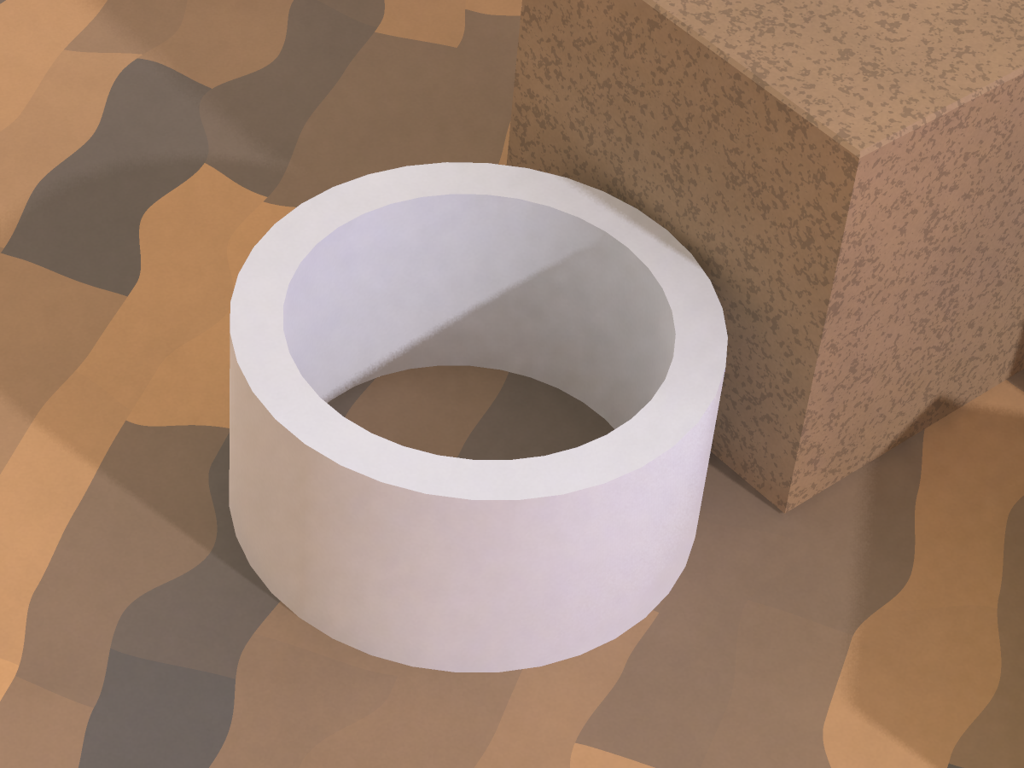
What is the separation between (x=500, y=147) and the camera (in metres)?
0.636

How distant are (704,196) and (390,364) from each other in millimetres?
84

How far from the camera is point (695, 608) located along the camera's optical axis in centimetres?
53.5

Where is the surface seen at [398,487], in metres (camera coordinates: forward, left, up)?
(0.487, 0.020, -0.019)

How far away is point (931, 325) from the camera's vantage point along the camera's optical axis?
0.550m

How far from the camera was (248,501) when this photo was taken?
1.719 ft

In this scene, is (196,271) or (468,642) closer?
(468,642)

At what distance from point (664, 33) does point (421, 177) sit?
0.204 ft

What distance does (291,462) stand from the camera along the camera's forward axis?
500mm

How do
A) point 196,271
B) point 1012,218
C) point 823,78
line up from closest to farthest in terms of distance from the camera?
point 823,78 < point 1012,218 < point 196,271

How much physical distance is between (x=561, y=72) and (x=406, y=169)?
0.037 metres

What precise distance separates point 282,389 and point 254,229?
112mm

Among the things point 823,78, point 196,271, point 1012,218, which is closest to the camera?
point 823,78

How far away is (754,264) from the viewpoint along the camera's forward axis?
52.8 cm

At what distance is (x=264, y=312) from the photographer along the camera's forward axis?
0.518 metres

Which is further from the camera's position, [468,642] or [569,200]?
[569,200]

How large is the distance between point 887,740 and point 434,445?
0.375 ft

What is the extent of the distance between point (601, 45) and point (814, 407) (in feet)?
0.274

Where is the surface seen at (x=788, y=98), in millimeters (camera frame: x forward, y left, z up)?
(501, -51, 53)

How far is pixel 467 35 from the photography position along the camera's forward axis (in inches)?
26.27

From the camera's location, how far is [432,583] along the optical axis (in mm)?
502

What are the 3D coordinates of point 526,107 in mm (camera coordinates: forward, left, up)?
(567, -3, 58)
